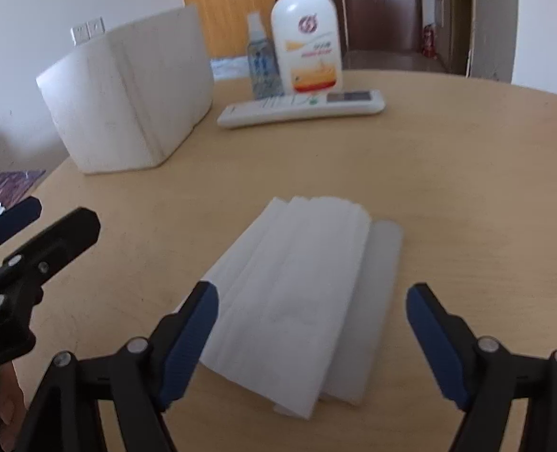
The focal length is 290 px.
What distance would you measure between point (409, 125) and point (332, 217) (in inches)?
6.93

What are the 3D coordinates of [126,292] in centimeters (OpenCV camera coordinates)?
(-10.7, 4.8, 18.2)

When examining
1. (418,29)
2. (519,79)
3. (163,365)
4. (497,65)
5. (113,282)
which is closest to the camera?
(163,365)

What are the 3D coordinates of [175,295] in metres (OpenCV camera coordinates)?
(-0.066, 0.044, 0.174)

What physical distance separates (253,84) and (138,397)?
38.0cm

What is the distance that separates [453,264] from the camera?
147 mm

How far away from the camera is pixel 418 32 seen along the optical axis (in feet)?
9.348

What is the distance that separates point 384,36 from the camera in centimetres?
305.8

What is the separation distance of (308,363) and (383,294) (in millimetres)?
53

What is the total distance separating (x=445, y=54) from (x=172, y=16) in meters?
3.158

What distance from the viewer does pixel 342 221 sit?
0.529ft

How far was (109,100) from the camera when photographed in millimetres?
242

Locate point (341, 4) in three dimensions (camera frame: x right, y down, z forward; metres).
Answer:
(0.704, -2.764, 2.804)

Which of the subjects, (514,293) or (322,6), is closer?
(514,293)

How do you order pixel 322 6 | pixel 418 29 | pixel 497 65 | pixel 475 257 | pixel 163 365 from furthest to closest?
1. pixel 418 29
2. pixel 497 65
3. pixel 322 6
4. pixel 475 257
5. pixel 163 365

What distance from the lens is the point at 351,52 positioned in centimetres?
330.3

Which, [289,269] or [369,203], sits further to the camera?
[369,203]

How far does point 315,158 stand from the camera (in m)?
0.249

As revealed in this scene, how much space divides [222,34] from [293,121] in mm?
1571

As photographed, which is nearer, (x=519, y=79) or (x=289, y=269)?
(x=289, y=269)

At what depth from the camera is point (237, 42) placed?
1468 millimetres

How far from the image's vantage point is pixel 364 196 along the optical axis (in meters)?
0.203

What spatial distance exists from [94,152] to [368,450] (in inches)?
15.33
